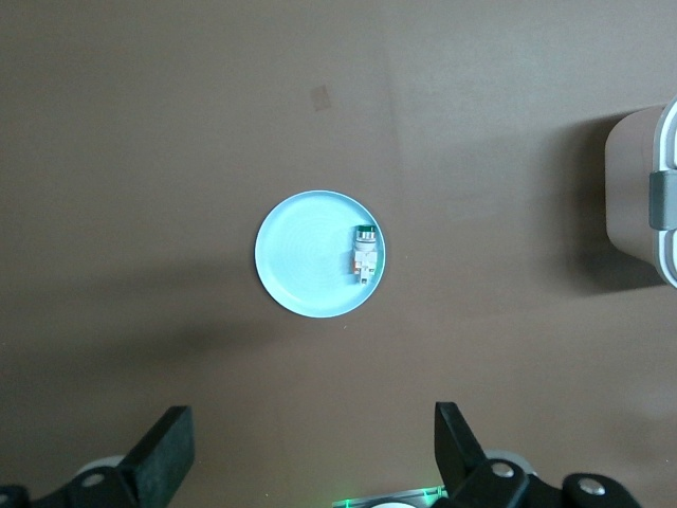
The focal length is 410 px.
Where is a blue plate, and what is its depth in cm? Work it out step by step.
Position in the image: (307, 235)
Edge pixels: (255, 254), (384, 254)
Size in pixels = 384 - 255 = 129 px
True size ≈ 18.5 cm
Distance = focal length × true size / size in pixels = 410 × 18.5 / 129 = 58.8 cm
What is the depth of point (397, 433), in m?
0.665
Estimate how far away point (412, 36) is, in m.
0.536
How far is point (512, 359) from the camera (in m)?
0.638
